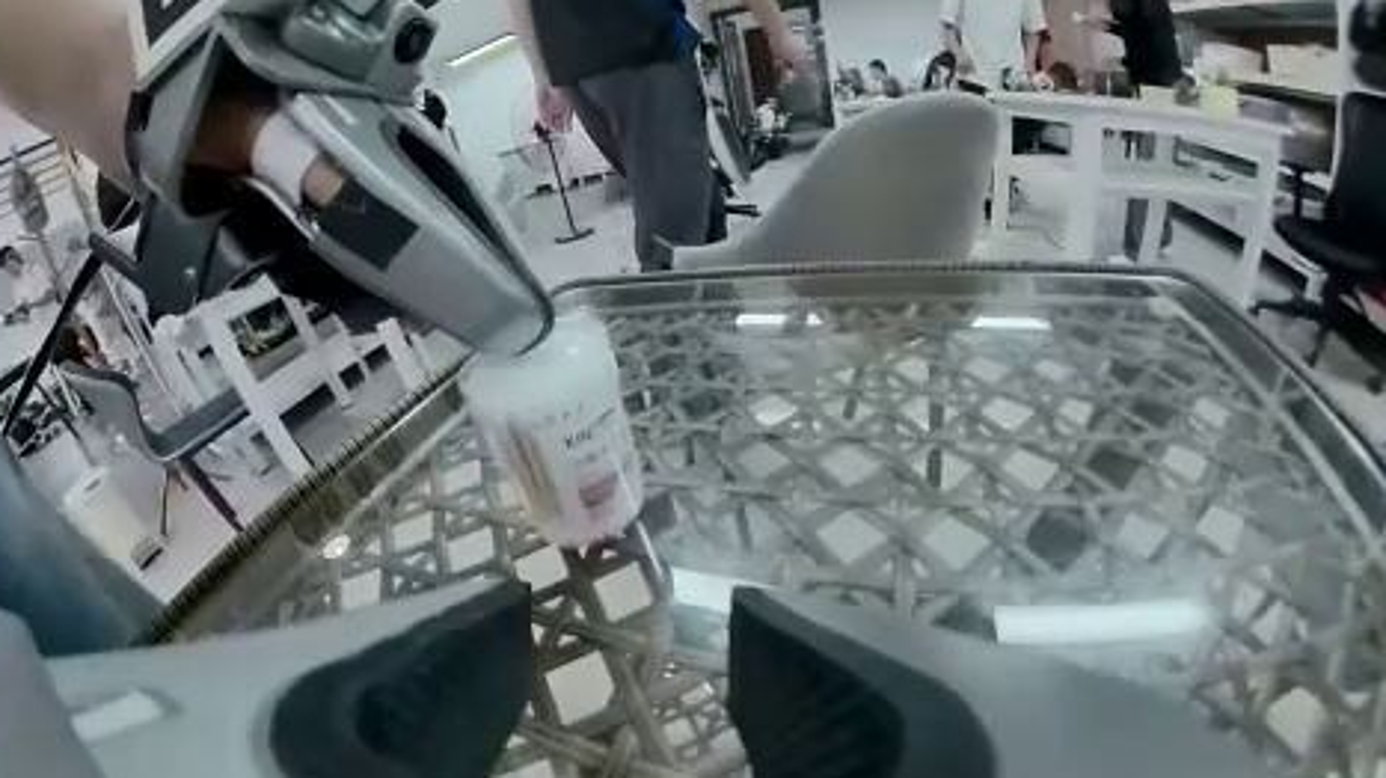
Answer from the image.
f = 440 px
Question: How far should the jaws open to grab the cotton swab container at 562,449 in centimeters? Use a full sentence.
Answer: The physical width of the cotton swab container at 562,449 comes out to 5.0 cm.

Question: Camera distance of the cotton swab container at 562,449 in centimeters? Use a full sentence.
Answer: In this image, the depth of the cotton swab container at 562,449 is roughly 15.0 cm.

